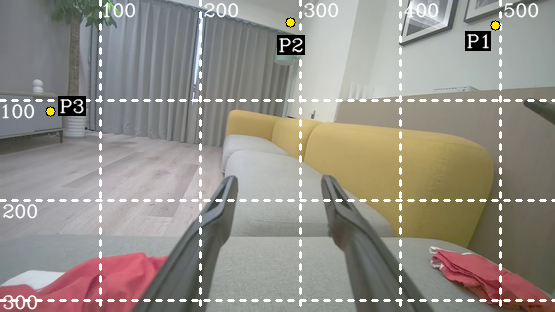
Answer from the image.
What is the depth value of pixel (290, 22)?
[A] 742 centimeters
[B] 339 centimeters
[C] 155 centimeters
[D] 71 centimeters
B
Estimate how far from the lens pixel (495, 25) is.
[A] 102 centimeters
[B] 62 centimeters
A
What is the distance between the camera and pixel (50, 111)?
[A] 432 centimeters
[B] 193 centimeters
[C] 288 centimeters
B
